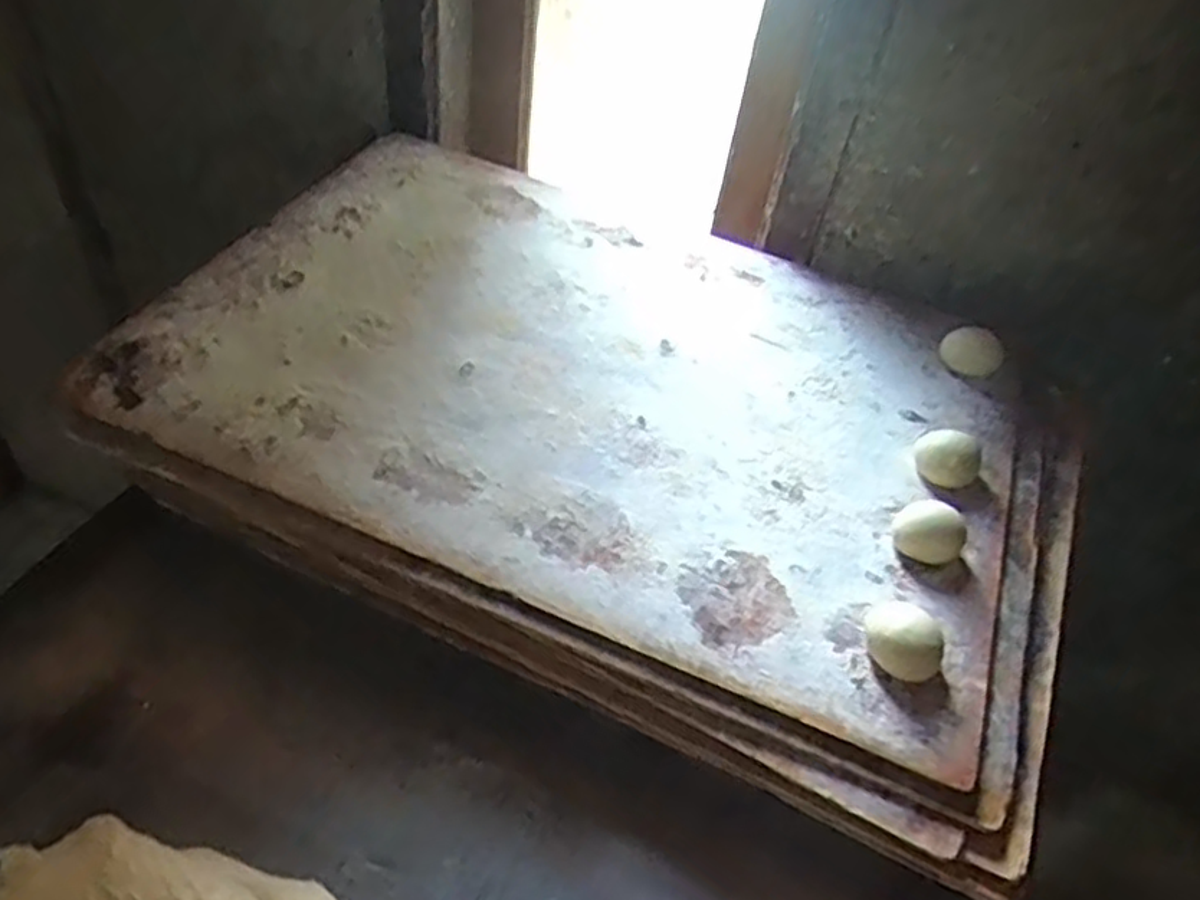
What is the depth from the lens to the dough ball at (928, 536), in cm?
53.8
